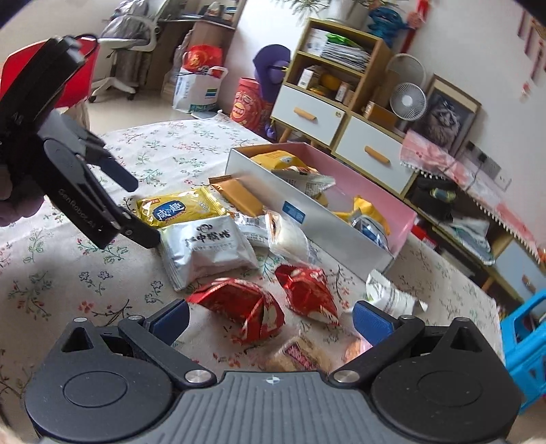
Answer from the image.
Question: Moving straight at a fixed speed, which of the fan at pixel (408, 99) or the red foil packet at pixel (241, 301) would take the camera fewer seconds to touch?
Answer: the red foil packet

Question: If the picture stays fixed, which way must the frame move to put the pale white packet at pixel (384, 295) in the centre, left or right?
Answer: right

Question: If a report wrongly lists one of the white wrapper at pixel (205, 247) or the fan at pixel (408, 99) as the larger, which one does it list?
Answer: the white wrapper

Question: If the gripper ignored the item closer to the image's top edge, which of the fan at pixel (408, 99) or the golden-brown packet at pixel (160, 211) would it pick?
Answer: the golden-brown packet

Question: If someone said the fan at pixel (408, 99) is to the right of the red foil packet at pixel (241, 301) in this photo, would they be right?
Answer: yes

Question: To move the view from the white wrapper at pixel (205, 247) over to the pale white packet at pixel (384, 295), should the frame pan left or right?
Answer: right

